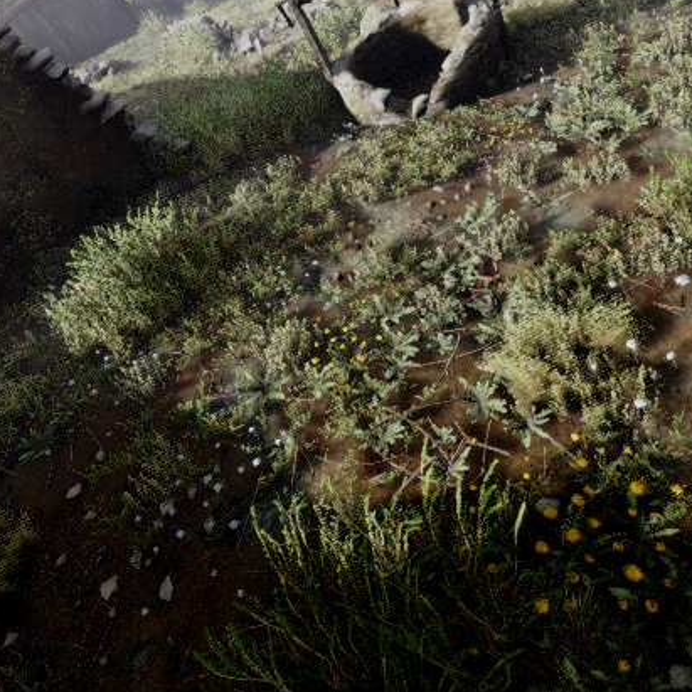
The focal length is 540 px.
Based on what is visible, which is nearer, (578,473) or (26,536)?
(578,473)

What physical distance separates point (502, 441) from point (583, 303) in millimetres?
986

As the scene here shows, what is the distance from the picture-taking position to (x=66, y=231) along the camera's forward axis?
634 centimetres

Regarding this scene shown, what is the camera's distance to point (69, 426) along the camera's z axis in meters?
4.22

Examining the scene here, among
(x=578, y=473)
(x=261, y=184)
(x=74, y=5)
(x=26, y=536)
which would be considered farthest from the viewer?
(x=74, y=5)

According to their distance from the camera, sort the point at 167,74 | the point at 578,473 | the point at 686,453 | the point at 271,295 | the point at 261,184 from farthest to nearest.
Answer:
the point at 167,74
the point at 261,184
the point at 271,295
the point at 578,473
the point at 686,453

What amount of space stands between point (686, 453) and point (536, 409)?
2.37 feet

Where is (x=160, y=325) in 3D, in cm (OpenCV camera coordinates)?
(-168, -19, 474)

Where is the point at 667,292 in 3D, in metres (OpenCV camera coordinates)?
(1.86, -0.34, 3.36)

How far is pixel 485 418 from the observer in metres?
3.30

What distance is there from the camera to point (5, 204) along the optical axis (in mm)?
5941

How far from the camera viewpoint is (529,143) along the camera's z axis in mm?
5110

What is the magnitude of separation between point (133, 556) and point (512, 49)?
6989 mm

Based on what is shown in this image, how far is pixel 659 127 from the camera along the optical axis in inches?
180

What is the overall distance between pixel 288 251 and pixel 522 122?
2.69 meters

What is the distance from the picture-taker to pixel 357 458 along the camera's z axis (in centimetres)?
332

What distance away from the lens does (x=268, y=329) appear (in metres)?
4.31

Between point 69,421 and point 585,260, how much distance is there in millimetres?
4025

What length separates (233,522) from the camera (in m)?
3.08

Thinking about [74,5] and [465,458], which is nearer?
[465,458]

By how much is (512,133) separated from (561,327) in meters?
2.64

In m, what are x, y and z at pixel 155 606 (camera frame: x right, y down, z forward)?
(-1.05, 1.41, 3.06)

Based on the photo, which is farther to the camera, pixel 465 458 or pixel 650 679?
pixel 465 458
